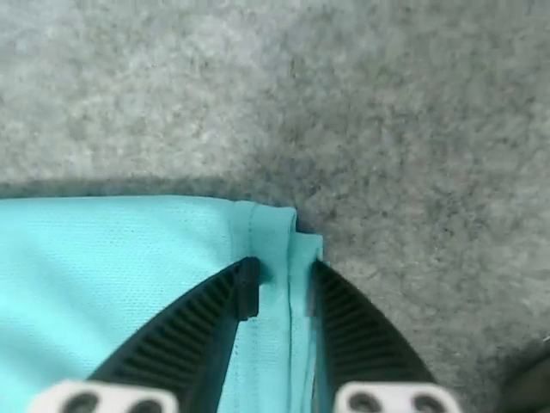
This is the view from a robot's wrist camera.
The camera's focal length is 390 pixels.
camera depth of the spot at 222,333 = 10 centimetres
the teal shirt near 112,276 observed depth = 13 centimetres
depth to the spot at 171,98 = 12 centimetres
